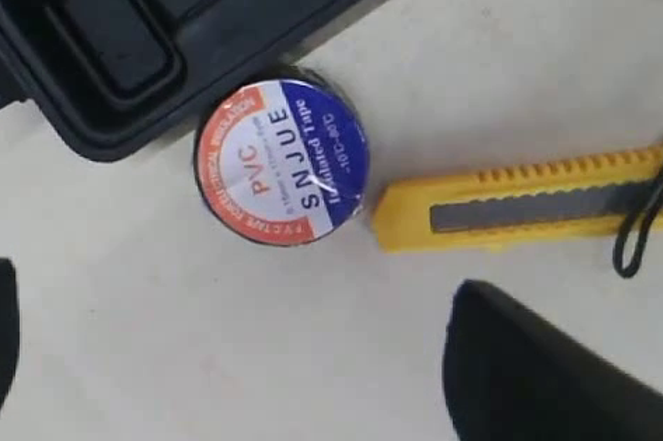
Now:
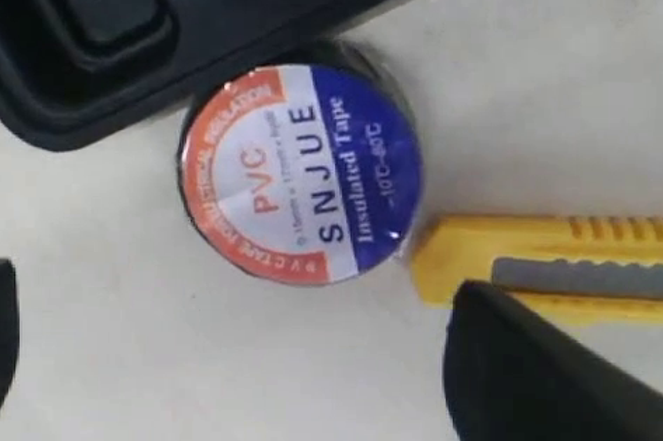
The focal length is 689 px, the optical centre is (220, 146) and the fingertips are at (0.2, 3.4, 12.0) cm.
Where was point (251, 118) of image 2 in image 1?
[243, 123]
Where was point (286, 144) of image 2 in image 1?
[270, 140]
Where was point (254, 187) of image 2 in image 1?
[251, 174]
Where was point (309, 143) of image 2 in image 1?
[285, 136]
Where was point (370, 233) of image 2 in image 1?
[337, 195]
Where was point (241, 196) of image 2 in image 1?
[243, 183]
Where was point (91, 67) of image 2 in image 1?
[124, 107]
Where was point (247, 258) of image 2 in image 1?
[252, 229]
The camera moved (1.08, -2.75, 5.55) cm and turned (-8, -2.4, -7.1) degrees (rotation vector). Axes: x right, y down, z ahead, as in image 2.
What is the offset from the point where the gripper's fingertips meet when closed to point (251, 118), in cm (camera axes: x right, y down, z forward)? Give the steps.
In image 1: (243, 123)
Lens distortion: small
With the camera's turn undone = (243, 123) rotated by (8, 2.4, 7.1) degrees = (281, 31)
Parallax in y = 31 - 118 = -87 px
Pixels from centre = 31 - 146 = -115 px
Depth = (focal length × move down - pixels from centre × move ahead) / parallax = (689 × (-2.75) - (-115) × 5.55) / (-87) = (-1894.75 - (-638.25)) / (-87) = -1256.5 / (-87) = 14.4 cm
Right of the camera = (x - centre x) × depth / focal length = (251 - 220) × 14.4 / 689 = 0.6 cm
Down from the camera = (y - centre y) × depth / focal length = (118 - 146) × 14.4 / 689 = -0.6 cm
From the fingertips = (right, down, depth) - fingertips = (0.6, -0.6, 14.4) - (0.2, 3.4, 12.0) = (0.4, -4.0, 2.4) cm
Would closing now pinch that exact spot? no
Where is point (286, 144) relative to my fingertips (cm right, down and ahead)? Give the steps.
In image 1: (270, 140)
Lens distortion: small
With the camera's turn undone = (270, 140) rotated by (8, 2.4, 7.1) degrees = (306, 51)
Parallax in y = 51 - 144 = -93 px
Pixels from centre = 51 - 146 = -95 px
Depth = (focal length × move down - pixels from centre × move ahead) / parallax = (689 × (-2.75) - (-95) × 5.55) / (-93) = (-1894.75 - (-527.25)) / (-93) = -1367.5 / (-93) = 14.7 cm
Right of the camera = (x - centre x) × depth / focal length = (286 - 220) × 14.7 / 689 = 1.4 cm
Down from the camera = (y - centre y) × depth / focal length = (144 - 146) × 14.7 / 689 = 0.0 cm
From the fingertips = (right, down, depth) - fingertips = (1.4, 0.0, 14.7) - (0.2, 3.4, 12.0) = (1.2, -3.4, 2.7) cm
Would closing now pinch that exact spot? no
